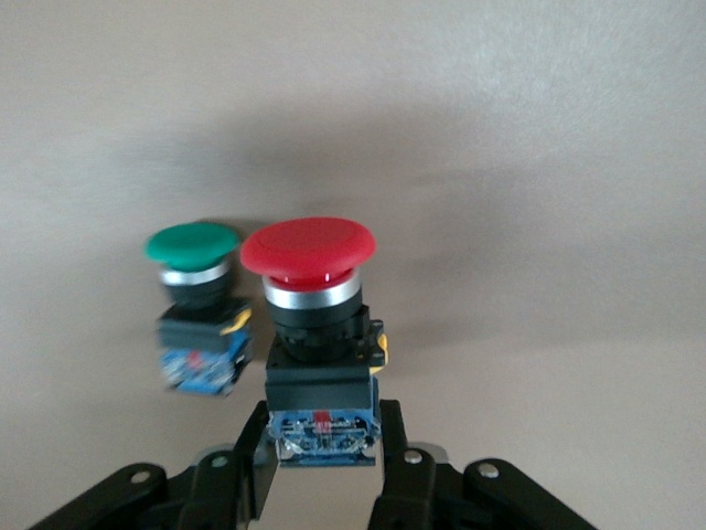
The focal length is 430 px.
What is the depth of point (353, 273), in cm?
12.8
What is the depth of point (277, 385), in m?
0.13
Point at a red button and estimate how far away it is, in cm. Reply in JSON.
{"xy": [310, 253], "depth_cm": 12.2}
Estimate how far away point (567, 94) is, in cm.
16.6
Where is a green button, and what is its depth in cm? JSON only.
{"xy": [192, 247], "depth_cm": 18.7}
